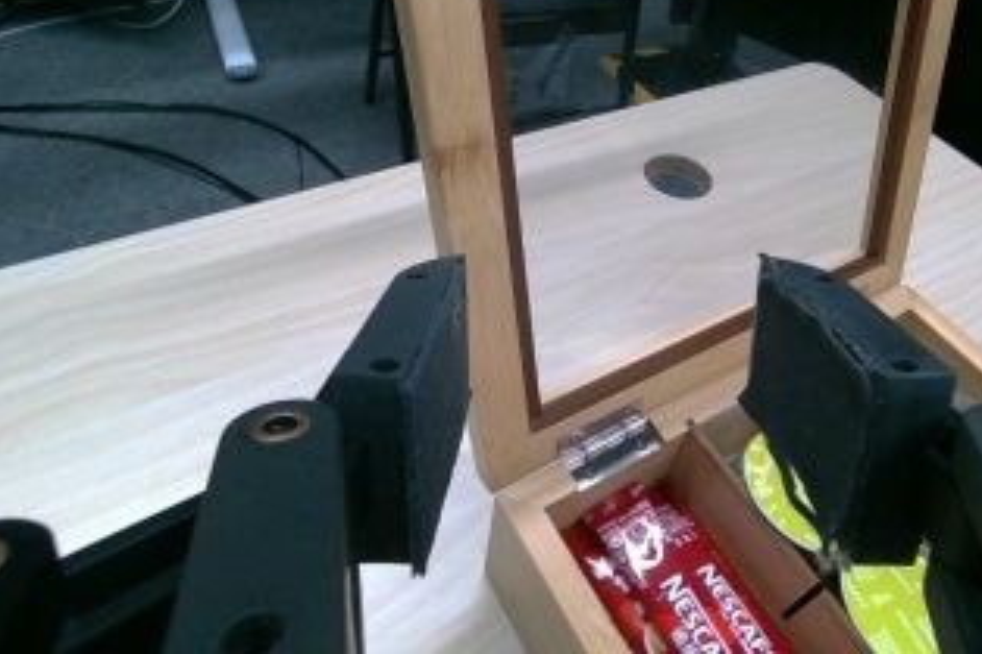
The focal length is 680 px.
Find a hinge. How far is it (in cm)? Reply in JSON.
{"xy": [614, 442], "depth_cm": 25.2}
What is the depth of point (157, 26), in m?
1.671
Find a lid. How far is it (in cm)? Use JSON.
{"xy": [608, 317], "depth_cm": 24.1}
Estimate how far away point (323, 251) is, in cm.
39.7
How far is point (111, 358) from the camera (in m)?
0.331
